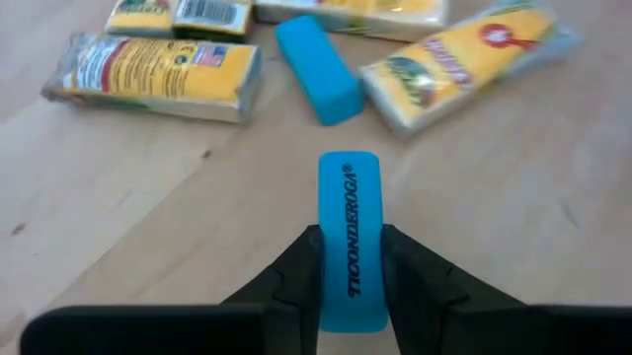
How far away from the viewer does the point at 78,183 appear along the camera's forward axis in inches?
5.39

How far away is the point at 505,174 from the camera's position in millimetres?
132

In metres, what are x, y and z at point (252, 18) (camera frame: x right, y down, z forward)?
(-0.033, -0.080, 0.156)

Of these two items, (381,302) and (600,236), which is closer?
(381,302)

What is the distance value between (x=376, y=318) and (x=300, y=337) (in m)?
0.028

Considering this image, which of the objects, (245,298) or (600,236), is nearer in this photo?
(245,298)

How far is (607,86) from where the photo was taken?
145mm

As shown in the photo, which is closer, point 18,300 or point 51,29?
point 18,300

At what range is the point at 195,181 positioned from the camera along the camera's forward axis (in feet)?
0.444

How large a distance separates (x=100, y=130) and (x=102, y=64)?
0.098 ft

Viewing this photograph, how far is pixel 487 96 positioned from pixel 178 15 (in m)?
0.147

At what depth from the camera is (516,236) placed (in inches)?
4.81

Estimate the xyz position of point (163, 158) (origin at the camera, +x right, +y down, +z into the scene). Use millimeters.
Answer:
(-68, -10, 140)

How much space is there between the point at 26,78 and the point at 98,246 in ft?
0.335

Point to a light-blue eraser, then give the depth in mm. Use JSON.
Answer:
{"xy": [351, 187], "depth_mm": 93}

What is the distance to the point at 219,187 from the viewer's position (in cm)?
13.4

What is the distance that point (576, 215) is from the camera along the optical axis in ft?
0.407

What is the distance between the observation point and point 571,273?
0.117 meters
